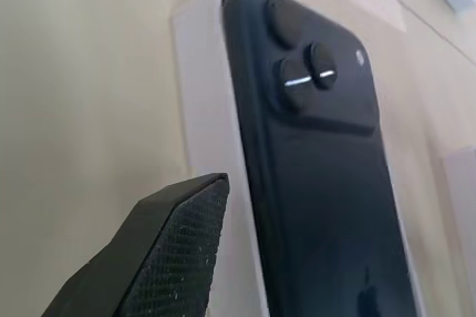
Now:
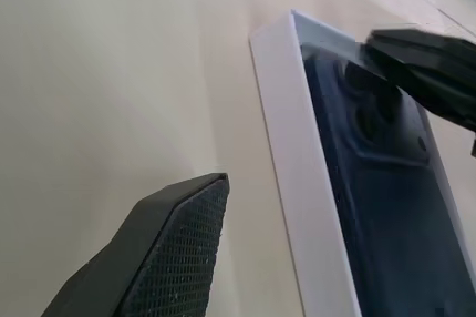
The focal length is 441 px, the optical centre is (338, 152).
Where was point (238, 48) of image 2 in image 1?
[157, 26]
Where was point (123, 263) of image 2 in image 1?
on the gripper
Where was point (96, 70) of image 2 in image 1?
out of view
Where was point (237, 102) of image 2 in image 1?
[149, 89]
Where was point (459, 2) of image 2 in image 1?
out of view
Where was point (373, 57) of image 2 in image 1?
moved
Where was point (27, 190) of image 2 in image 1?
out of view
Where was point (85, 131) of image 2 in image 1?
out of view
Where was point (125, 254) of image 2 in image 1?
on the gripper
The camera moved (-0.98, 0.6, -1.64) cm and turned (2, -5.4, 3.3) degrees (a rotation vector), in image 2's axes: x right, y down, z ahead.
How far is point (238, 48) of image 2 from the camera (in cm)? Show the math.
Same point in image 1: (157, 26)
Lens distortion: small
With the camera's turn undone = (157, 26) rotated by (-2, 5.4, -3.3) degrees = (199, 55)
Disparity in x = 199 − 238 = -39 px
Pixels from centre = 199 − 338 = -139 px
Depth = (focal length × move right − pixels from centre × move ahead) ÷ disparity = (441 × (-0.98) − (-139) × (-1.64)) ÷ (-39) = (-432.18 − 227.96) ÷ (-39) = -660.14 ÷ (-39) = 16.9 cm
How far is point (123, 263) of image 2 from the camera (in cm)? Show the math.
Same point in image 1: it moves with the camera, so can't triangulate
Depth ≈ 6.2 cm
